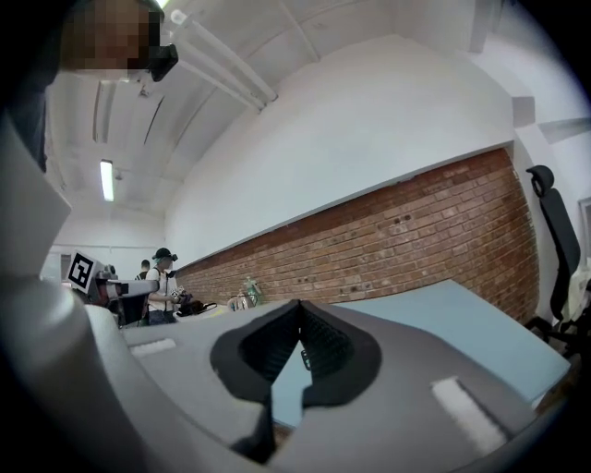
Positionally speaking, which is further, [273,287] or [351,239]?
[273,287]

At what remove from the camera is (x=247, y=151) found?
1.239m

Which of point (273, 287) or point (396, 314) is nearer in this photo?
point (396, 314)

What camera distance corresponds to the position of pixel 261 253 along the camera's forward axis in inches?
48.20

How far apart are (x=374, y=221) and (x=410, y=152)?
1.473ft

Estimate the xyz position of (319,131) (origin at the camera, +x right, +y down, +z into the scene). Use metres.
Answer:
(0.146, -0.707, 0.865)

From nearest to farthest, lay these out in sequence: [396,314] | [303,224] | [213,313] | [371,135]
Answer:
[396,314] → [371,135] → [303,224] → [213,313]

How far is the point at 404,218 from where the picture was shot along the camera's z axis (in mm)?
715

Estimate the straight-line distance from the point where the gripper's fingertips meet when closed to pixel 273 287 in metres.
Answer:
1.132

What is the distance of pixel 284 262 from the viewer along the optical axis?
3.599 feet

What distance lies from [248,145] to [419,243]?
1619 millimetres

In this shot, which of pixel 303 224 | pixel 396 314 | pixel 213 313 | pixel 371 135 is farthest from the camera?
pixel 213 313

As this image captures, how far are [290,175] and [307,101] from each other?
2.338 ft

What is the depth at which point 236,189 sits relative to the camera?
125.6 centimetres

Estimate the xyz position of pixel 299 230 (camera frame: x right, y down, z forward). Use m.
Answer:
(0.004, -0.010, 1.050)

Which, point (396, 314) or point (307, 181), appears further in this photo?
point (307, 181)

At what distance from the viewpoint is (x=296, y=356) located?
0.459 meters

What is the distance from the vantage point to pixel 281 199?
3.230 ft

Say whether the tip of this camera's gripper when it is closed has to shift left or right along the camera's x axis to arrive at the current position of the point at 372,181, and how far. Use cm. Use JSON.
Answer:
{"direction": "right", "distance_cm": 40.8}

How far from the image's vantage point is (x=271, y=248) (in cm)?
117.0

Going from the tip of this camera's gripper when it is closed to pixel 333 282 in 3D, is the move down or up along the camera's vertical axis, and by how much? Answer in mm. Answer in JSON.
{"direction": "down", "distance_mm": 285}

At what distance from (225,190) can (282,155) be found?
74.5 centimetres

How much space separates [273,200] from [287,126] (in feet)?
2.146

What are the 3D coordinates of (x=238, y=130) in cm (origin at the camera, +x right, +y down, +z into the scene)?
(-71.4, -119.3, 137.4)

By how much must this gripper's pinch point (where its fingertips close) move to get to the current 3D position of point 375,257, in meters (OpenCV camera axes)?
(0.467, 0.102, 0.675)

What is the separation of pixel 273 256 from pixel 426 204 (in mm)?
1142

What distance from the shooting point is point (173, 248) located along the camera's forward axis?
2288 millimetres
